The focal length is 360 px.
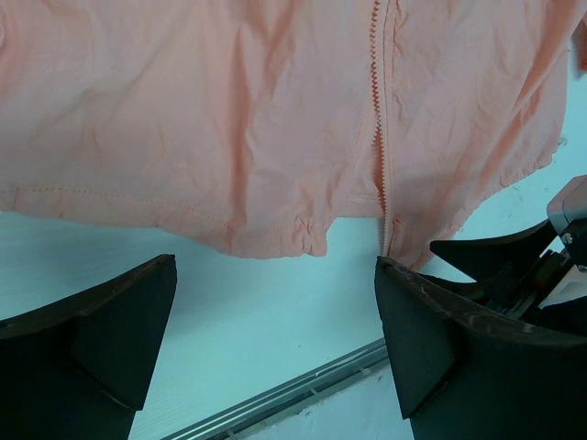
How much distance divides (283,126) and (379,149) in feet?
0.315

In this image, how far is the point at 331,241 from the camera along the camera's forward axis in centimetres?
30.6

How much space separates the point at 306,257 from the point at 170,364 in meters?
0.131

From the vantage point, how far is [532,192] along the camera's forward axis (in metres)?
0.468

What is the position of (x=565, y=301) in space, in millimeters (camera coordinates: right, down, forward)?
(181, 51, 232)

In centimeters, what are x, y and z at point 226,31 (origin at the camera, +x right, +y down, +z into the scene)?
(-3.4, -10.9, 20.2)

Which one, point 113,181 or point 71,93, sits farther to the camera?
point 113,181

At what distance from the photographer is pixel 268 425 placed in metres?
0.338

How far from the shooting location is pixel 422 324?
9.6cm

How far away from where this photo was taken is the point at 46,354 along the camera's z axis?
7.1 cm

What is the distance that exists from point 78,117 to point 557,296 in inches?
11.76

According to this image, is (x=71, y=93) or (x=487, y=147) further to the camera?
(x=487, y=147)

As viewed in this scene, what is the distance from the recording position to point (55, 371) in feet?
0.243

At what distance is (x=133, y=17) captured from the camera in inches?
6.92

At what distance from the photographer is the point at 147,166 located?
0.198 m

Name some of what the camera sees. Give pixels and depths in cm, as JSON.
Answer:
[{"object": "zipper", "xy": [381, 137], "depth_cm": 28.6}, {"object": "wrinkled hem", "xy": [183, 215], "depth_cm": 22.4}]

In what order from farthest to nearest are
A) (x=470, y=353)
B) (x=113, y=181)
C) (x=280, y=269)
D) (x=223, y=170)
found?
(x=280, y=269) → (x=223, y=170) → (x=113, y=181) → (x=470, y=353)

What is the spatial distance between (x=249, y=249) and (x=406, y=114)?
0.170 meters
